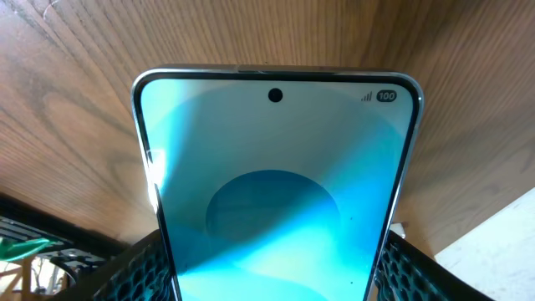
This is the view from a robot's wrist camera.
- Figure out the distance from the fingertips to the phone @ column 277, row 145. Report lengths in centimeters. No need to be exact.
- 4 centimeters
